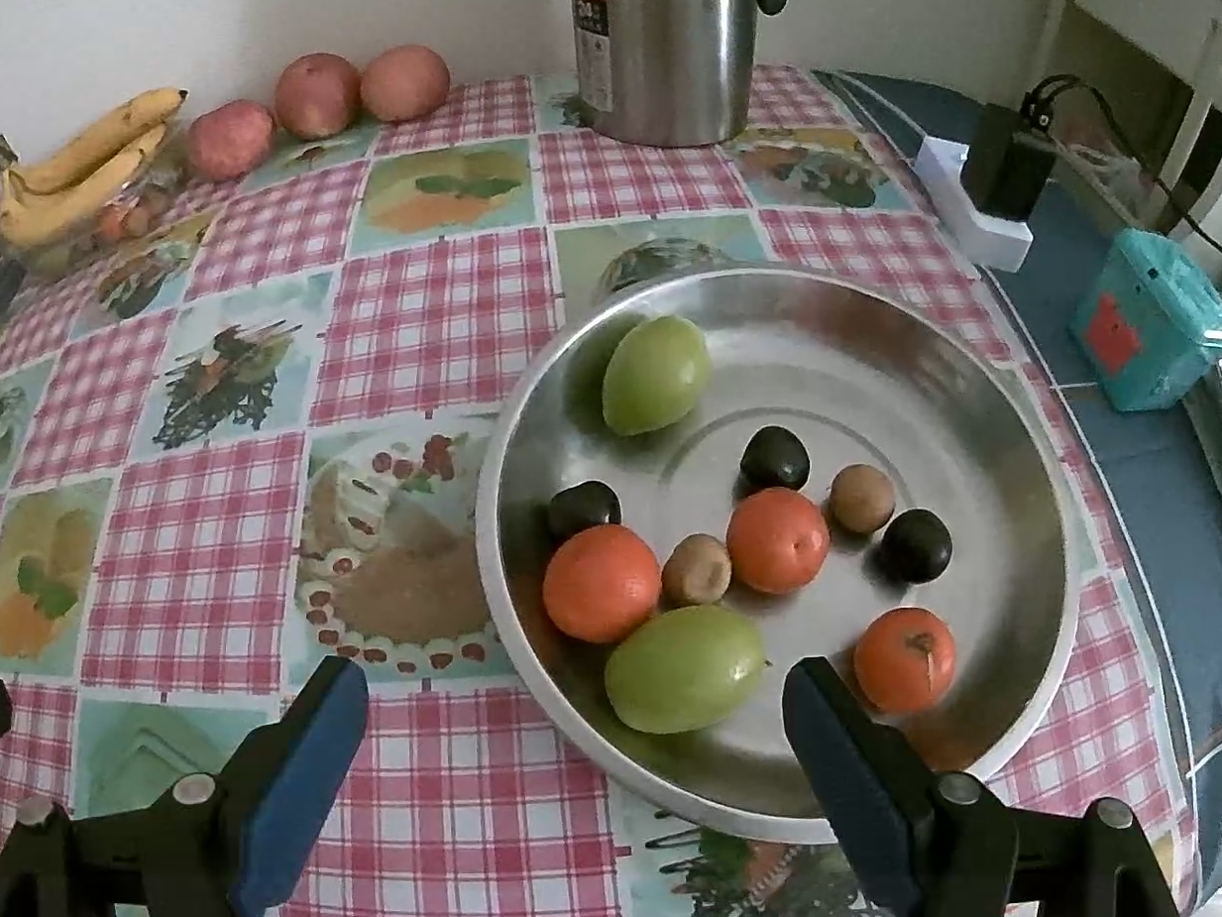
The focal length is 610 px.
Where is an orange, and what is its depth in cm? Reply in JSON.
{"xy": [602, 582], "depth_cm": 18.9}
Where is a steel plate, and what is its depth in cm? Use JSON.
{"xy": [950, 391], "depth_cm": 23.4}
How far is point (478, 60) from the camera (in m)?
0.428
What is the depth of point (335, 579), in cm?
23.3
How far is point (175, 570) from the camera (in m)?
0.240
